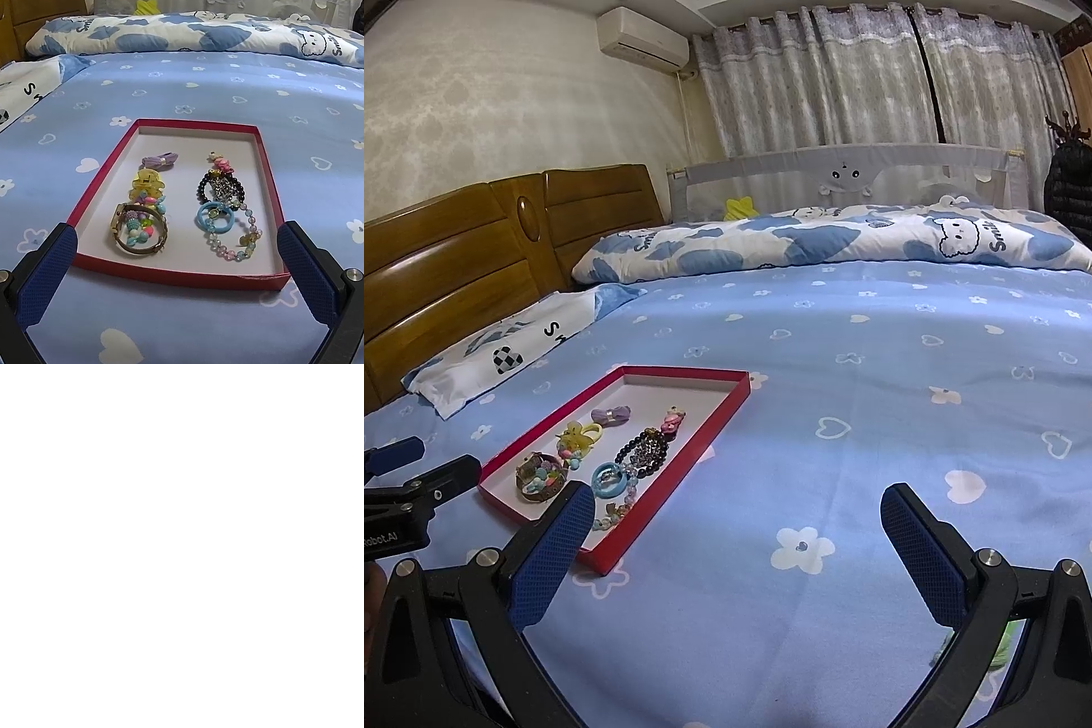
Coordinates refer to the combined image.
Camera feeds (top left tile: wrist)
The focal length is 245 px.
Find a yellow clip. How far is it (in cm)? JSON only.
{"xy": [145, 182], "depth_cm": 28.0}
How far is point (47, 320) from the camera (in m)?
0.152
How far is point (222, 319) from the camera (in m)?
0.162
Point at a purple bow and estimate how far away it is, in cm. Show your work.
Location: (158, 159)
Opposite edges: (143, 165), (178, 157)
Apparent span = √((178 − 143)² + (165 − 157)²) = 36 px
Real span ≈ 5.0 cm
Depth = focal length × real span ÷ apparent span = 245 × 5.0 ÷ 36 = 34.0 cm
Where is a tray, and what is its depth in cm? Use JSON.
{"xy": [102, 167], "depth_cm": 30.3}
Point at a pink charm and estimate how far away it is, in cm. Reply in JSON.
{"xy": [221, 164], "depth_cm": 33.6}
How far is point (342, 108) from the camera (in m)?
0.532
